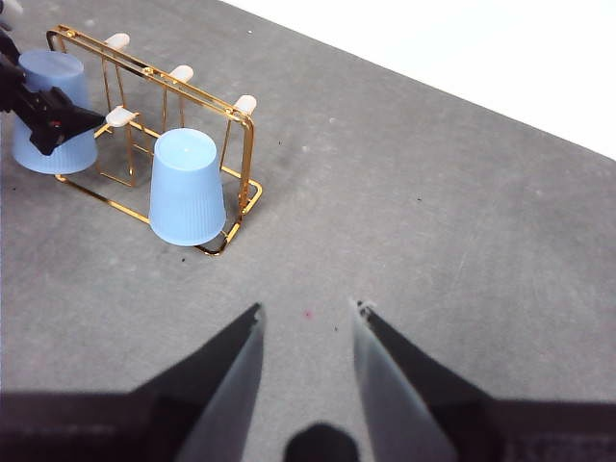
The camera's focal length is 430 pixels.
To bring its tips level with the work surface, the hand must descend 0.347 meters.
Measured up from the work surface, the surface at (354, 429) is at 0.000 meters.
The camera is 0.462 meters above the work surface.
